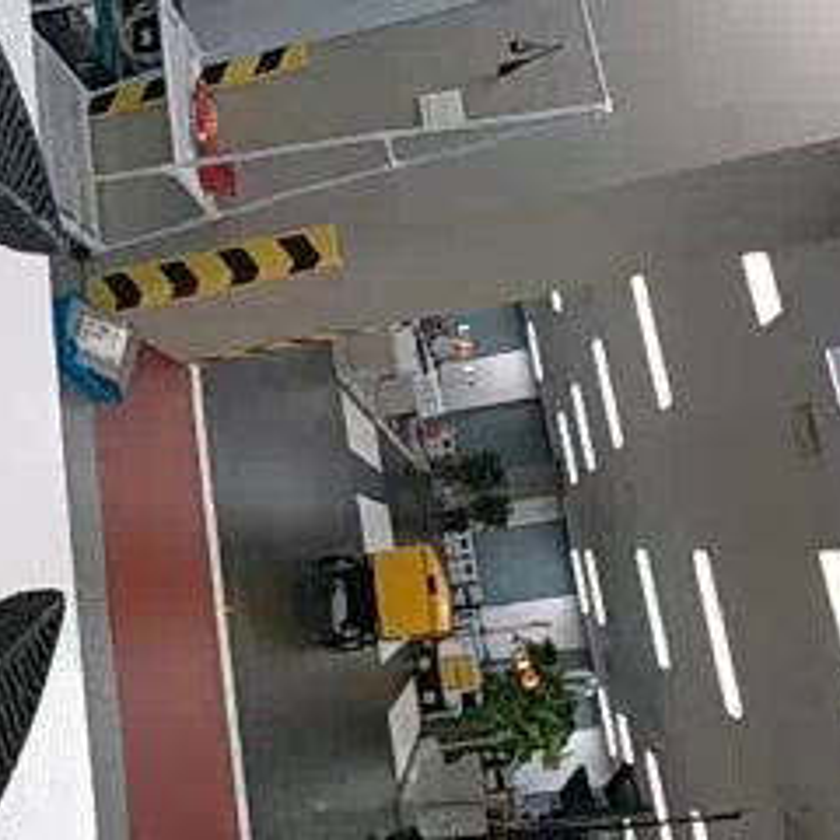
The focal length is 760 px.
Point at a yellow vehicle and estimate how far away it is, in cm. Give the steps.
Location: (386, 586)
Opposite edges: (378, 554), (389, 637)
Apparent span = √((389 - 378)² + (637 - 554)²) = 84 px
Real span ≈ 51.3 cm
Distance from the camera = focal length × real span / apparent span = 760 × 51.3 / 84 = 464.1 cm
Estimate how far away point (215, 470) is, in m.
3.309
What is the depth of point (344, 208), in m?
2.212
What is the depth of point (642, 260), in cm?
266.7
